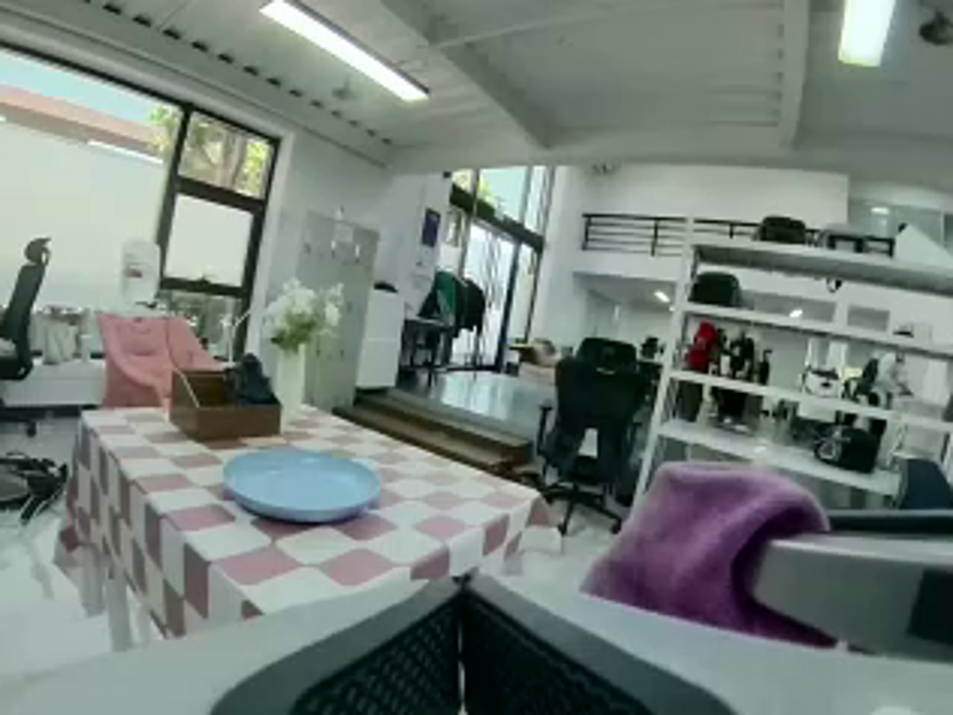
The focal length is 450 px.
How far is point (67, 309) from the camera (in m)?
2.62
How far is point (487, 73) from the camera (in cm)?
285.3
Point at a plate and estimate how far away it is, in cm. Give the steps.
Position in the image: (300, 481)
Edge pixels: (224, 485), (378, 485)
Size in the image = 378 - 224 = 154 px
Physical size: about 23.8 cm
Distance = focal length * physical size / size in the image = 450 * 23.8 / 154 = 69.5 cm
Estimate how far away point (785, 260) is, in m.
2.50
